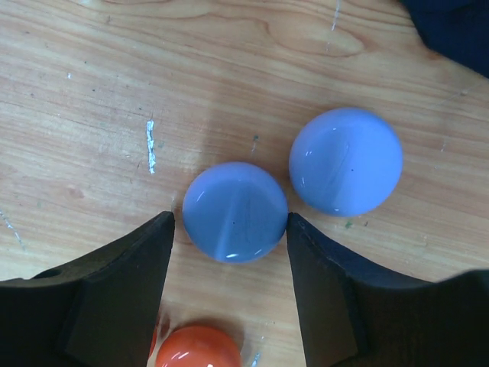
(1) What does the lilac puck seen at (234, 212) measure across, in millimeters? Number only.
Solution: 48
(2) Can you tell how far the lilac puck seen at (234, 212) is from the camera, in millimeters? Number only.
Solution: 131
(3) What is the distance between the dark blue cloth seen at (452, 27) and the lilac puck seen at (234, 212), measured point to point, in millimeters? Number only.
Solution: 116
(4) Looking at this photo, what's the depth of the dark blue cloth seen at (452, 27), in millimeters? Number only.
Solution: 118
